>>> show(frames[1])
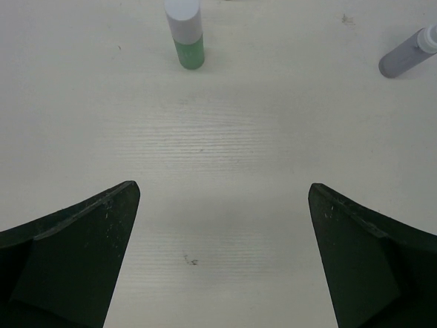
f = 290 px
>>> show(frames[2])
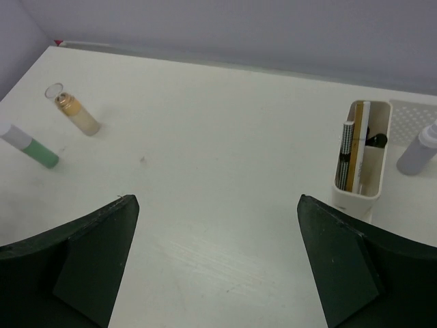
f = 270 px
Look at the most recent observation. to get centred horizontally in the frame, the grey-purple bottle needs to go left.
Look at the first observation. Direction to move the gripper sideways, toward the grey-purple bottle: right.
